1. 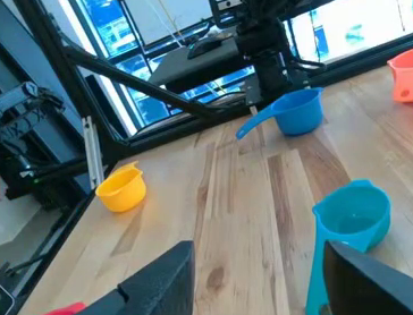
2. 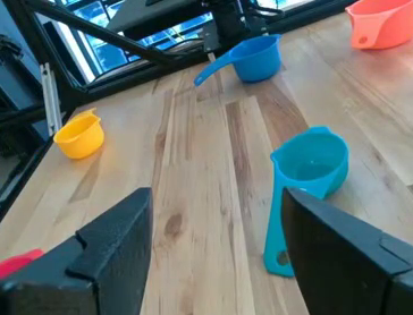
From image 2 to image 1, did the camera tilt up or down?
up

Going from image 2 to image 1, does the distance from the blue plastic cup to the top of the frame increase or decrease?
increase

